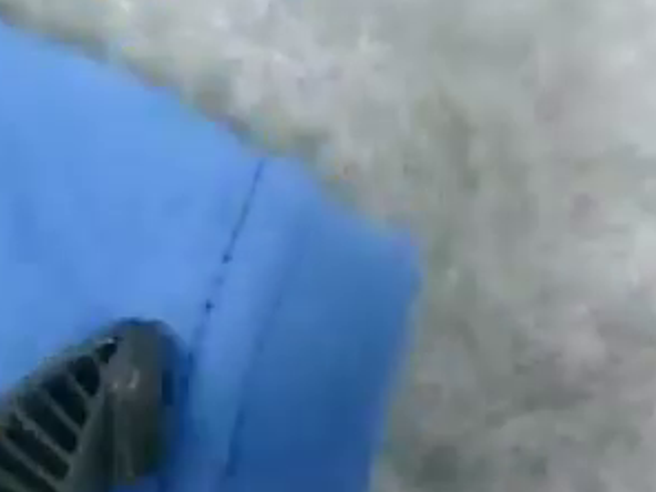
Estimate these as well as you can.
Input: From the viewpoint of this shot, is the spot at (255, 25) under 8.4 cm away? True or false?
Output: False
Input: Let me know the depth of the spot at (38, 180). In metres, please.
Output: Around 0.137 m
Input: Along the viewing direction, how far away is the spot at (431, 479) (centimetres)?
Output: Around 16.9 cm
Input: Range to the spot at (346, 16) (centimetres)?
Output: Around 17.5 cm
